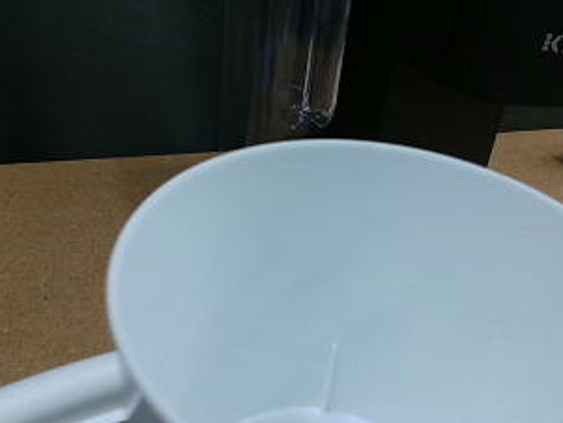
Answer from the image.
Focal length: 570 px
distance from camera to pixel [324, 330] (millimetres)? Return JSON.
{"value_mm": 129}

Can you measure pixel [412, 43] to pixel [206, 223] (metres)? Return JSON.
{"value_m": 0.33}

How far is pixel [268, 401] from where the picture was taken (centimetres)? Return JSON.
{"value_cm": 13}

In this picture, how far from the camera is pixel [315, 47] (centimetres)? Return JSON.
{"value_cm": 42}

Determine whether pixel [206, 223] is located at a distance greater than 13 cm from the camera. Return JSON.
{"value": false}

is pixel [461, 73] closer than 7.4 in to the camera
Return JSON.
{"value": false}

